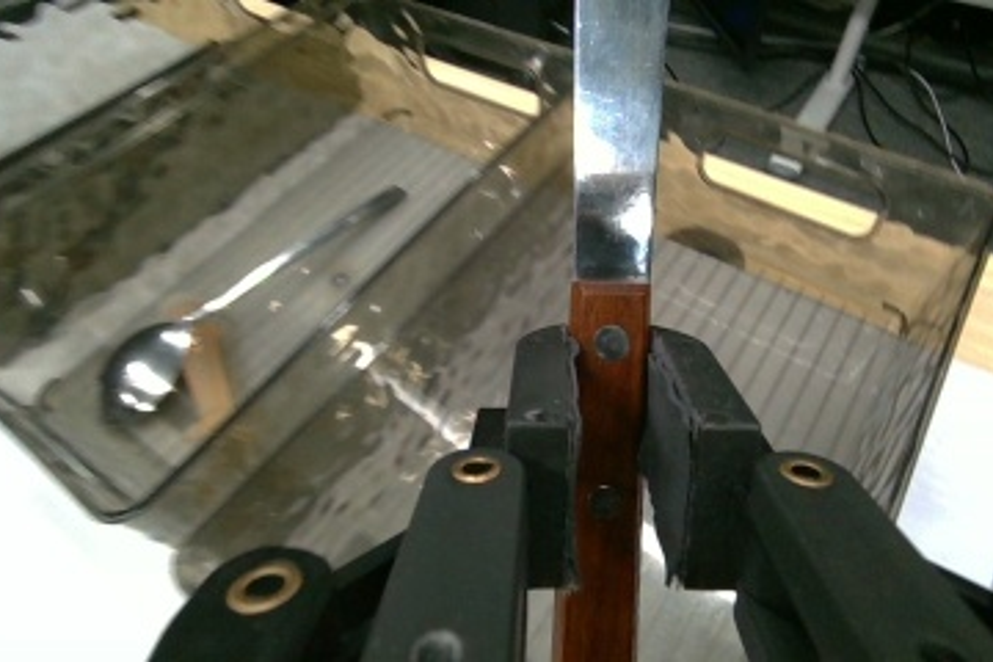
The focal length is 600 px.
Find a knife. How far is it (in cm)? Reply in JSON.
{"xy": [605, 274], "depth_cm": 8.9}
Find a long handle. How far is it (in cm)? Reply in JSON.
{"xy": [393, 194], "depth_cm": 34.3}
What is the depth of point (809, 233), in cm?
27.6
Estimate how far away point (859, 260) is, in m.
0.271
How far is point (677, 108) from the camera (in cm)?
27.2
